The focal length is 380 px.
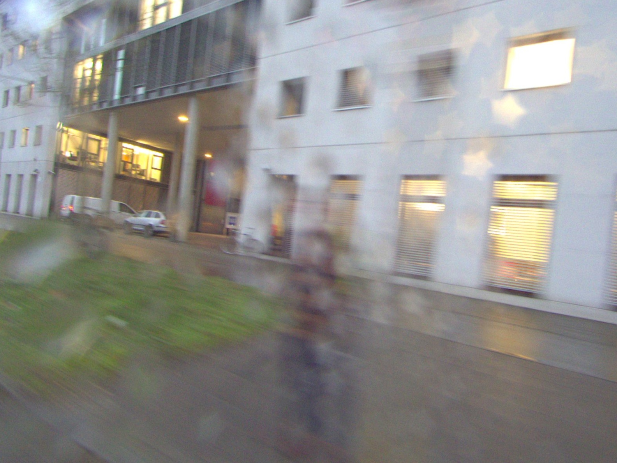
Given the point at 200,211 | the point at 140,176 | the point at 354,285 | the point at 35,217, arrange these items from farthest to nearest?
the point at 200,211 > the point at 140,176 > the point at 35,217 > the point at 354,285

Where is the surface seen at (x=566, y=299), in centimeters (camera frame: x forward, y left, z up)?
(866, -603, -152)

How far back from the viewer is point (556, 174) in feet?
29.7

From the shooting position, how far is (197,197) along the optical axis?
128ft

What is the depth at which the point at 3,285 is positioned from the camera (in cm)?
627

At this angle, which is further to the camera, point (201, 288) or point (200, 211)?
point (200, 211)

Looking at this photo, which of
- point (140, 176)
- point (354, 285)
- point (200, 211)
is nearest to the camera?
point (354, 285)

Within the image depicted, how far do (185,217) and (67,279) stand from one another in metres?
12.7

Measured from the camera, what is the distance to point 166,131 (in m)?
28.3

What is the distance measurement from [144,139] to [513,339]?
3225cm

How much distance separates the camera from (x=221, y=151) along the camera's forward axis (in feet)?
108

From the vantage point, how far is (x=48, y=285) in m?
6.30

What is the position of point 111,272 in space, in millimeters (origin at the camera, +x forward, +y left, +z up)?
(8019, 3997, -814)

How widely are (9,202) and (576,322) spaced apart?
3831 cm

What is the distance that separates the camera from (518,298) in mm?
9267

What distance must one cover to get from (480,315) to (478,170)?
13.8ft

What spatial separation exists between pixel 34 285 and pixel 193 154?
46.3 ft

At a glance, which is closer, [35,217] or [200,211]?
[35,217]

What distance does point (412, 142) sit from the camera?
2.24 m

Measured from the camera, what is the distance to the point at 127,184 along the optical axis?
110 feet

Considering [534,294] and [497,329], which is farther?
[534,294]

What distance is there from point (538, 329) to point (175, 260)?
9408mm

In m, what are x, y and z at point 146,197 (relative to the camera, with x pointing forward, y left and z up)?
(34.99, 14.29, 2.92)
